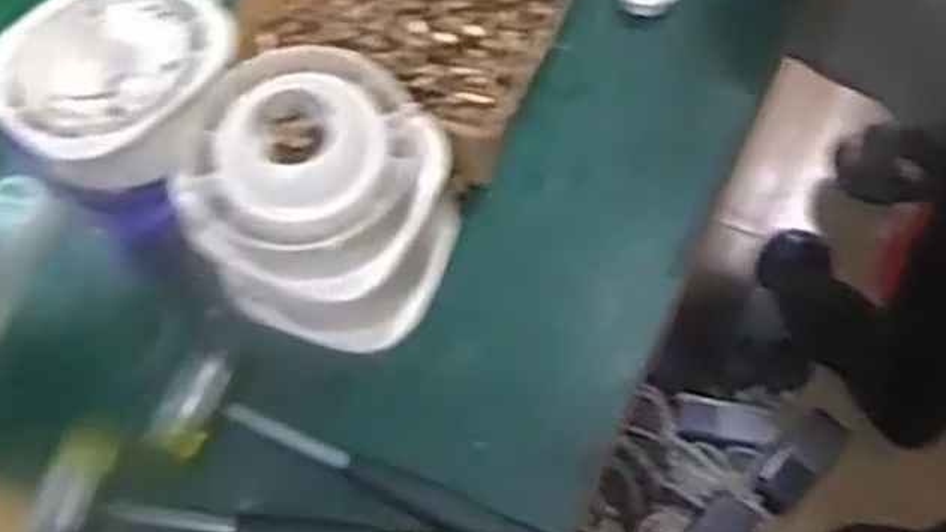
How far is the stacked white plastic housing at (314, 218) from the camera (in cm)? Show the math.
Edge pixels: (330, 46), (330, 351)
Real size ~ 18.5 cm
Size in pixels = 351 - 46 = 305 px
Focal length ~ 1150 px
Depth = focal length * real size / size in pixels = 1150 * 18.5 / 305 = 69.8 cm
